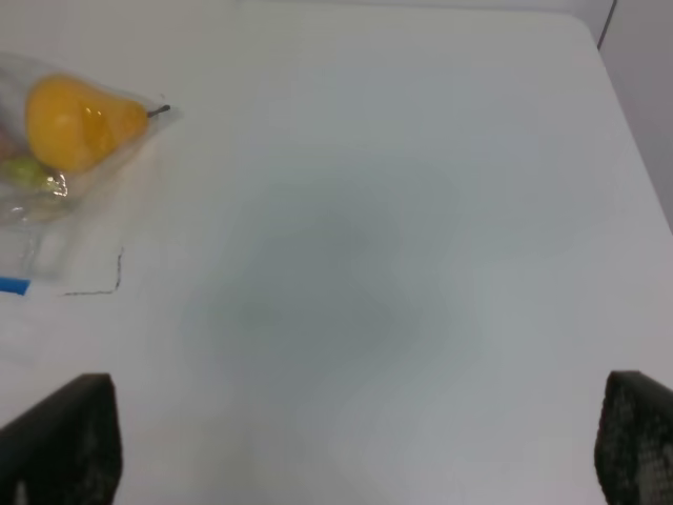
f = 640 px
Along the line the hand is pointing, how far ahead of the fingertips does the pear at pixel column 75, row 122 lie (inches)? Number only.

15.4

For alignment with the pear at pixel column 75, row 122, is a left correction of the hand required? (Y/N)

Y

